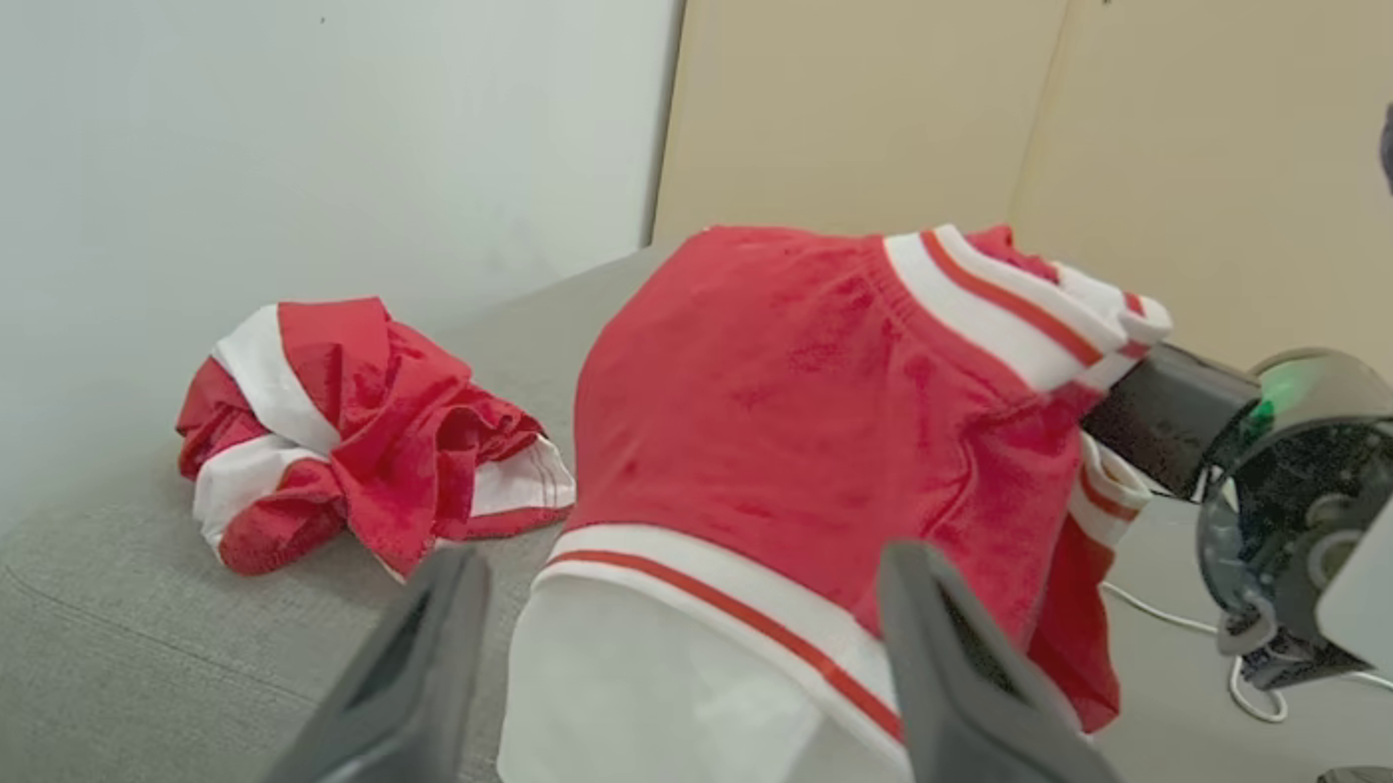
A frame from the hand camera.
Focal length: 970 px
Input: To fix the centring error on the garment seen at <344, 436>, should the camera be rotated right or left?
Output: Left
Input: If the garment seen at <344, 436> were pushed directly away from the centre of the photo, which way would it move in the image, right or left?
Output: Left
